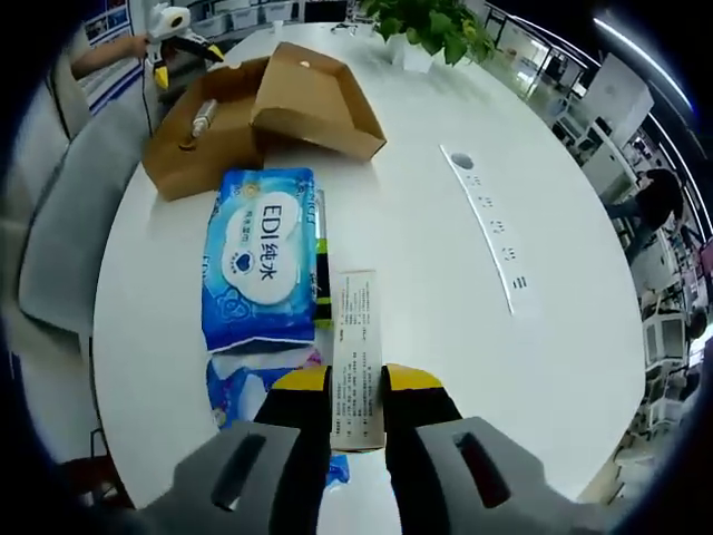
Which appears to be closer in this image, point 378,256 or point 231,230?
point 231,230

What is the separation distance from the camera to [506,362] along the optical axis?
0.207 metres

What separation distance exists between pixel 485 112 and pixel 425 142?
0.310 metres

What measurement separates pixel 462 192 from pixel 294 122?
23.9cm

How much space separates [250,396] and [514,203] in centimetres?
41.6

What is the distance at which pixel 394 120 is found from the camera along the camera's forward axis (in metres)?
0.356

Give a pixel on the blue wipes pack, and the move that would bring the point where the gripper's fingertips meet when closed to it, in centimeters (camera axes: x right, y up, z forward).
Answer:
(263, 259), offset (-9.3, 5.9, 6.5)

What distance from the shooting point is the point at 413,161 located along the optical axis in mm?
313

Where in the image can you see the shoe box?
[256,112]

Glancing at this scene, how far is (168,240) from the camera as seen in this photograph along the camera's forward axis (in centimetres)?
22.4

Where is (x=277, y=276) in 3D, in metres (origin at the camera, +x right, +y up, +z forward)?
(-0.067, -0.011, 0.189)

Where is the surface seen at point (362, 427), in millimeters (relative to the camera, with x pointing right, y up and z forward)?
(2, -77, 91)

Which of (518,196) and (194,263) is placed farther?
(518,196)

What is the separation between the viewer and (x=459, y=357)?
8.16 inches

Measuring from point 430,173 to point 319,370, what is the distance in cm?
29.8

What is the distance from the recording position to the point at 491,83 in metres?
0.614

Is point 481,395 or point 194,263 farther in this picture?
point 194,263

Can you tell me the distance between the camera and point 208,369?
0.154m

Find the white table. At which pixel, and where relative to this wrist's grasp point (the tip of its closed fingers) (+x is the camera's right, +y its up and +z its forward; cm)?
(446, 290), offset (8.3, 2.7, 10.8)

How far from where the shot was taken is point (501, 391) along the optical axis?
0.633ft
